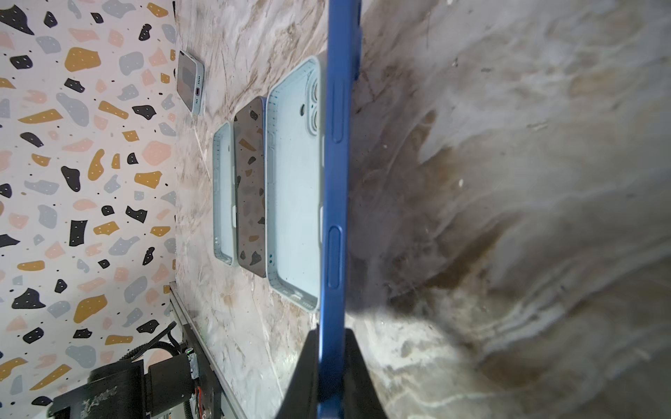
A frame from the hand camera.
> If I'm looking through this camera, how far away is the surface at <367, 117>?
12 cm
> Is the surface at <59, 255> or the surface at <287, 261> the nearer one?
the surface at <287, 261>
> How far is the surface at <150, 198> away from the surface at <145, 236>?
9 cm
